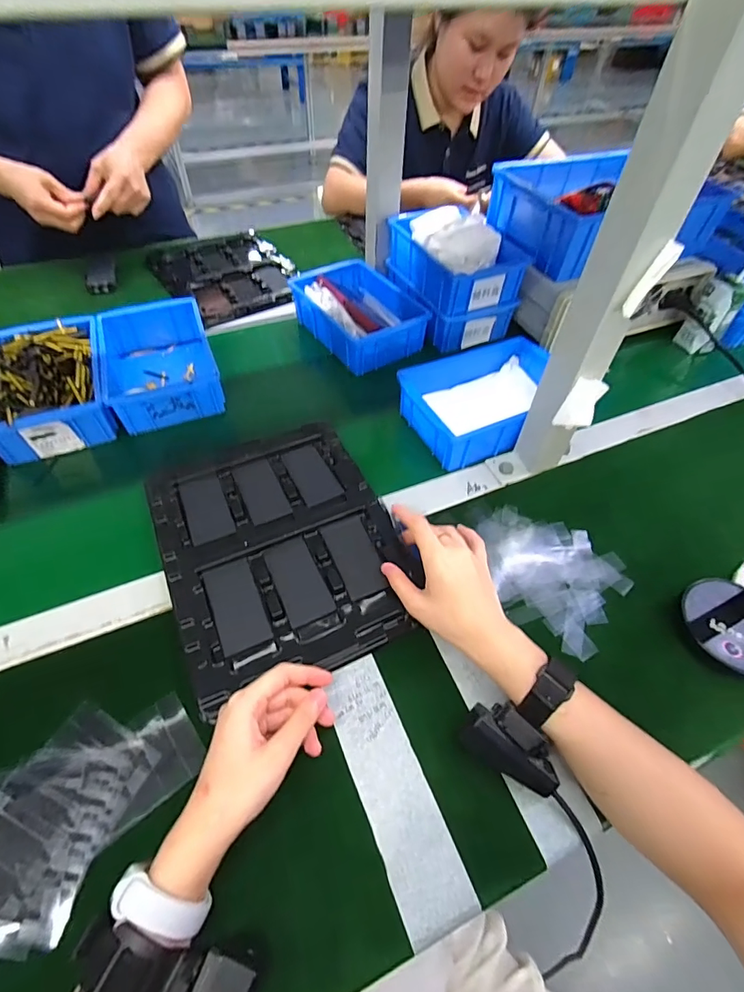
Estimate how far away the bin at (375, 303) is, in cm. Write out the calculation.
Opposite edges: (311, 269), (406, 359)
Physical span ≈ 20.1 cm
Span in pixels = √((406 - 311)² + (359 - 269)²) = 131 px
Focal length ≈ 450 px
Depth = focal length × physical span / span in pixels = 450 × 20.1 / 131 = 69.0 cm
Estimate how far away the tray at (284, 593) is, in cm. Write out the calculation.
Opposite edges: (178, 633), (417, 553)
Physical span ≈ 25.4 cm
Span in pixels = √((417 - 178)² + (633 - 553)²) = 252 px
Depth = focal length × physical span / span in pixels = 450 × 25.4 / 252 = 45.4 cm
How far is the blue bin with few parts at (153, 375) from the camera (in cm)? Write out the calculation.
Opposite edges: (141, 304), (171, 426)
Physical span ≈ 17.0 cm
Span in pixels = √((171 - 141)² + (426 - 304)²) = 126 px
Depth = focal length × physical span / span in pixels = 450 × 17.0 / 126 = 60.7 cm
